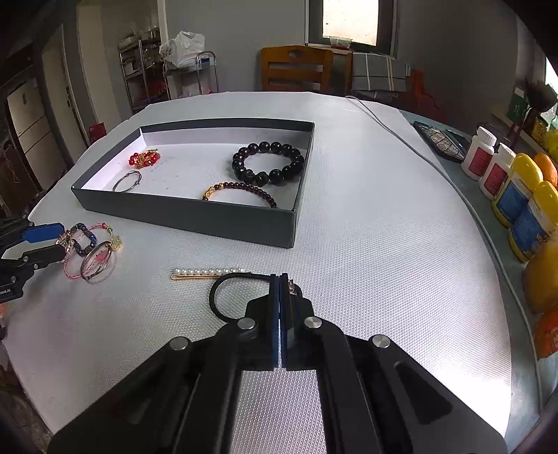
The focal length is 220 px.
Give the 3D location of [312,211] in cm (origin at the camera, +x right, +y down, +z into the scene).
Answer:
(3.4, -1.7, 19.8)

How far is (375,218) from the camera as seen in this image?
0.629 ft

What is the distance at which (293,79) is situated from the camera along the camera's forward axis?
988mm

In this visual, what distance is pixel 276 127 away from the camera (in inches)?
10.20

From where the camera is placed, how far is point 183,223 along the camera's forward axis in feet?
0.57

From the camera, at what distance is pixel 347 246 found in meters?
0.17

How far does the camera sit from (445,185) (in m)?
0.23

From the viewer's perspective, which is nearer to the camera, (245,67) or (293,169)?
(293,169)

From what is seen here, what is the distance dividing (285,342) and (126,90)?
286.8 cm

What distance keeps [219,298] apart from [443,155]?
418 millimetres

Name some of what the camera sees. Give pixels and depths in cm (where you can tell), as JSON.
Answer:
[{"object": "wooden chair", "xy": [296, 73], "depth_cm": 96.1}, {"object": "black hair tie", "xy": [227, 297]}, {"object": "black bead bracelet", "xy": [267, 162]}, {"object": "dark flat case", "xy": [441, 140], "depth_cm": 32.4}, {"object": "round white table", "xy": [384, 262], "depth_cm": 15.9}, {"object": "garnet bracelet", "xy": [241, 192]}]

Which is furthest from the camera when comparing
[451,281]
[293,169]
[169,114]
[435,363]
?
[169,114]

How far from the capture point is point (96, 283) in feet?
0.47

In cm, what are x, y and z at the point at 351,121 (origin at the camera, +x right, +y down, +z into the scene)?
(14.5, -21.0, 36.3)

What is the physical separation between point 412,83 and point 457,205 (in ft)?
3.27

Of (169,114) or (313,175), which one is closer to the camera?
(313,175)

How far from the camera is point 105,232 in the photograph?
0.604 ft

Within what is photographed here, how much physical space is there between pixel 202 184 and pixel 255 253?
0.363 ft
